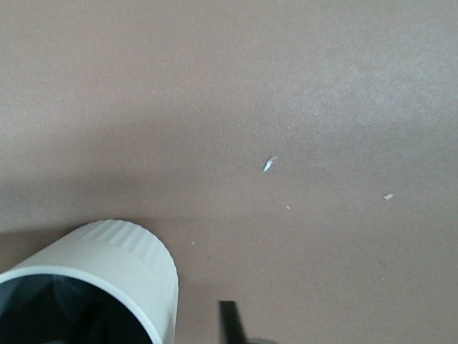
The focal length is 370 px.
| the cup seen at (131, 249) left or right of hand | left |
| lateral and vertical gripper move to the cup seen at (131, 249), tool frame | left by 0.6 inches / up by 1.1 inches |
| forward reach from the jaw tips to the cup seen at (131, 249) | 0.6 inches |
